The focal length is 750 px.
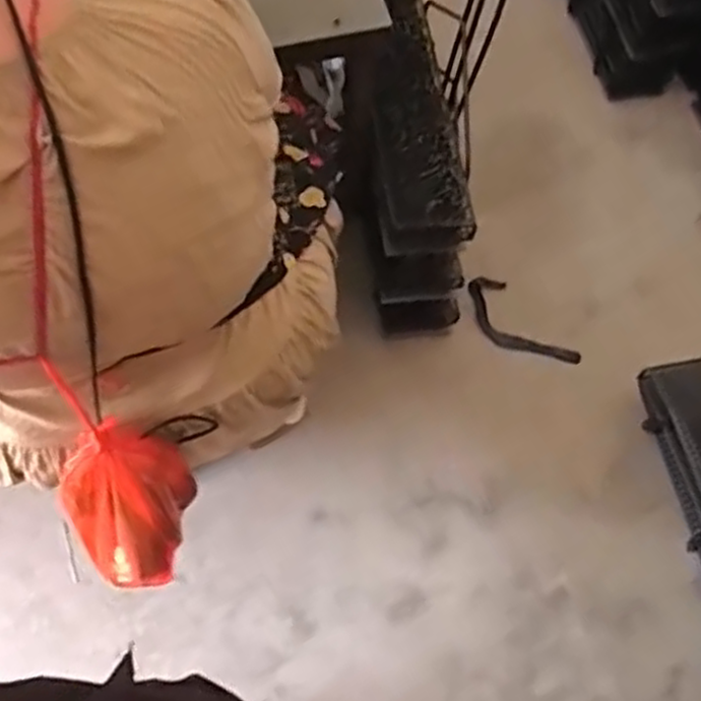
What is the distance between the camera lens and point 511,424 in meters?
1.487

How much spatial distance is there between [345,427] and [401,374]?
6.98 inches

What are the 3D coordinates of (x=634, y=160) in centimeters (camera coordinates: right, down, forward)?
(69.5, -46.7, 183.8)

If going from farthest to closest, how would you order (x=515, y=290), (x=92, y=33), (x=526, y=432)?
(x=515, y=290) → (x=526, y=432) → (x=92, y=33)

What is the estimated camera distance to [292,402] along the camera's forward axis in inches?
44.45

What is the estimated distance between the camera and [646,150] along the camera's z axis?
6.083ft

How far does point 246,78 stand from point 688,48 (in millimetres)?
1434

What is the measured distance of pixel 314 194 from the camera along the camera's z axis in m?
1.063

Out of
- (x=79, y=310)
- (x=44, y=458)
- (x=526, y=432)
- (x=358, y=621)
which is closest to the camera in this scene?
(x=79, y=310)

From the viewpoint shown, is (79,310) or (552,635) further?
(552,635)

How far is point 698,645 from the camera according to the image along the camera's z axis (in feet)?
4.425

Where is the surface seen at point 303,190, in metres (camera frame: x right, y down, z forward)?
(-0.067, -0.228, 1.059)

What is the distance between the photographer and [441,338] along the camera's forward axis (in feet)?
5.191

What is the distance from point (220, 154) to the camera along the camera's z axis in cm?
65.9

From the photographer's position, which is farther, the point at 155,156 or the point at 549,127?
the point at 549,127

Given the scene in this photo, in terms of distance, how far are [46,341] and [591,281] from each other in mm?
1255

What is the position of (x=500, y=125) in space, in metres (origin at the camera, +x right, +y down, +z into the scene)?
(0.363, -0.546, 1.808)

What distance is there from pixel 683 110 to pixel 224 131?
64.30 inches

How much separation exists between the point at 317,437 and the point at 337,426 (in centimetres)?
4.5

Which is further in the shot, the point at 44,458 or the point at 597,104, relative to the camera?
the point at 597,104

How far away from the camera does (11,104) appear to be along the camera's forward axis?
1.818 ft

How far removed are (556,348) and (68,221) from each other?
115.8 centimetres

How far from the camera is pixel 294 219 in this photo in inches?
40.01
